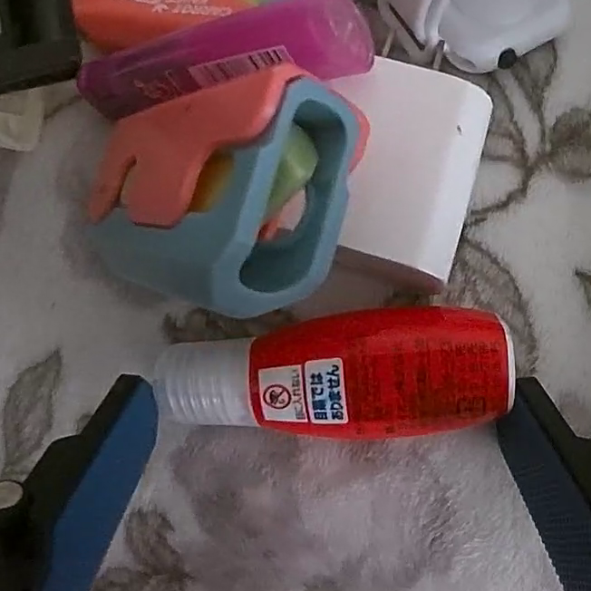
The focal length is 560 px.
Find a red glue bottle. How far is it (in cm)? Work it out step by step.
Location: (367, 380)
Edge pixels: (328, 315), (338, 440)
Span in the image = √((338 - 328)² + (440 - 315)²) = 125 px
Physical span ≈ 2.5 cm
Distance from the camera = focal length × physical span / span in the image = 560 × 2.5 / 125 = 11.2 cm
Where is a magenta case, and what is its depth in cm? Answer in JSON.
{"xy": [231, 50], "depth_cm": 10.9}
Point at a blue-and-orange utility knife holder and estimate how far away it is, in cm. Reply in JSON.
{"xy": [240, 182], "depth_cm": 8.5}
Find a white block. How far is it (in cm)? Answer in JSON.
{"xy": [419, 164], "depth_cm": 10.7}
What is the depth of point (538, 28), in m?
0.13
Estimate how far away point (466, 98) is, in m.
0.11
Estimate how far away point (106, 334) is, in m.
0.13
